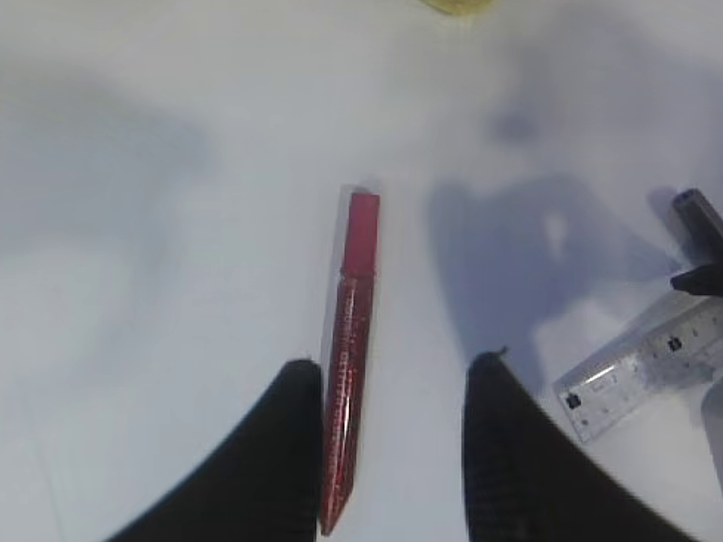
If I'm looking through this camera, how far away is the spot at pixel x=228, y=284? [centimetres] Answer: 27.9 centimetres
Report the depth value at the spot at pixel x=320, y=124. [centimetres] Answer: 28.2 centimetres
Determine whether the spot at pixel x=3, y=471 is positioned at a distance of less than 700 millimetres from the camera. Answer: yes
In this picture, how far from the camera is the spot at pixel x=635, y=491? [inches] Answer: 12.4 inches
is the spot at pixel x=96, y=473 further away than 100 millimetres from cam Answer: yes
